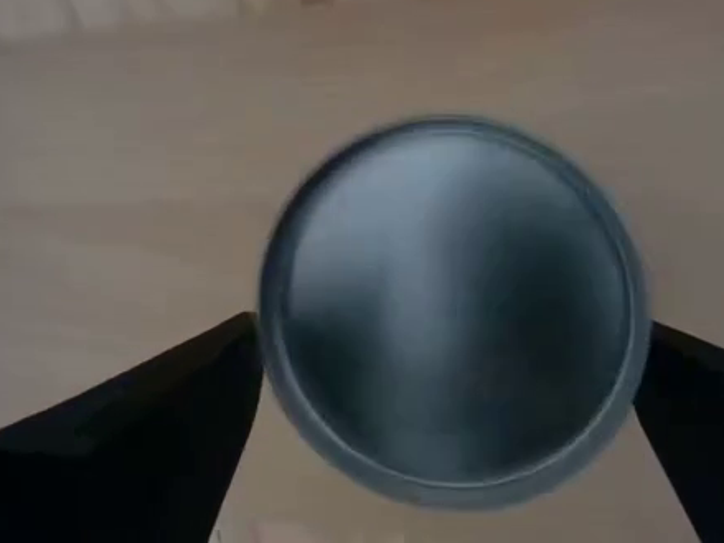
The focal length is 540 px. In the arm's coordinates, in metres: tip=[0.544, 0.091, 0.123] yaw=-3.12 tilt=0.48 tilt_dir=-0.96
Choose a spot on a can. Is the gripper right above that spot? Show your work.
Can: at (454, 302)
Where the gripper would land: (457, 344)
Offset right in the picture ≈ 0.003 m
Offset up in the picture ≈ 0.009 m
Picture right, in the arm's axes = (cos(yaw), sin(yaw)) = (cos(-3.12), sin(-3.12)) = (-1.000, -0.022)
Picture up, in the arm's axes = (-sin(yaw), cos(yaw)) = (0.022, -1.000)
Move = offset right · picture right + offset up · picture up = 0.003 · (-1.000, -0.022) + 0.009 · (0.022, -1.000) = (-0.003, -0.009) m
New position = tip + move = (0.544, 0.091) + (-0.003, -0.009) = (0.541, 0.082) m
Length of the move = √((-0.003)² + (-0.009)²) = 0.009 m
Lined up (within 0.02 m)? 0.009 < 0.02, so yes
